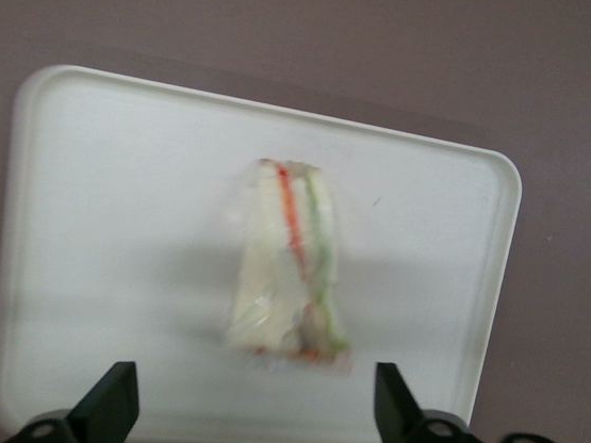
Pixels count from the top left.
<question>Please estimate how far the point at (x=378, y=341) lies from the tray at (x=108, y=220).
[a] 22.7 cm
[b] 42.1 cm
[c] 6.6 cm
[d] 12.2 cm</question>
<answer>a</answer>
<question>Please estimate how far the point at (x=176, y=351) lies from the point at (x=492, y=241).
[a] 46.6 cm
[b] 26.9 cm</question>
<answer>b</answer>
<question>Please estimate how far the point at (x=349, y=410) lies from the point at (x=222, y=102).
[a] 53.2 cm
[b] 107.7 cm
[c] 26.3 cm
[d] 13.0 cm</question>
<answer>c</answer>
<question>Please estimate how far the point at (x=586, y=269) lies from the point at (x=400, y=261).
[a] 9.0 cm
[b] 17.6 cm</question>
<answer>b</answer>
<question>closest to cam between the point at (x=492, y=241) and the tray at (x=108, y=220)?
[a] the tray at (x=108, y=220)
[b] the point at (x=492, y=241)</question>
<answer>a</answer>
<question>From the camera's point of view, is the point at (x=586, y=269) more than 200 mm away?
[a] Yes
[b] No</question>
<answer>a</answer>
